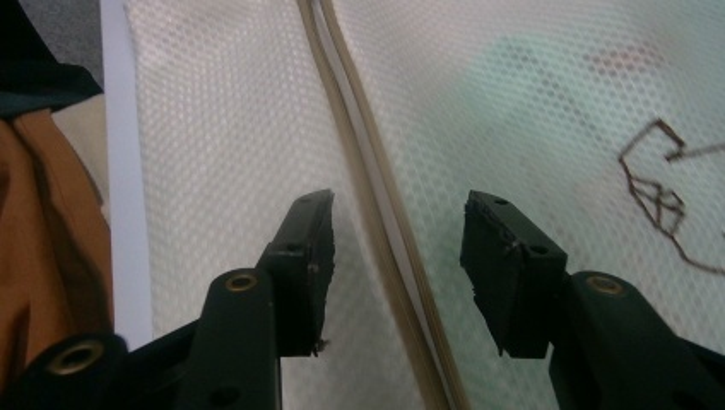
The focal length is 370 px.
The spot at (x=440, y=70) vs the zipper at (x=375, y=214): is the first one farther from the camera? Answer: Yes.
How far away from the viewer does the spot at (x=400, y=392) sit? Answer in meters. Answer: 0.117 m.
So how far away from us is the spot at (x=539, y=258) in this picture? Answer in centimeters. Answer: 6.6 cm.
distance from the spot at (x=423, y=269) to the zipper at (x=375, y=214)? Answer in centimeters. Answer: 2.5 cm.
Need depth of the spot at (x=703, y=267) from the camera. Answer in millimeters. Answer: 128 mm.
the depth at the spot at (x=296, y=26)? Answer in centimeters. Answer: 16.1 cm.
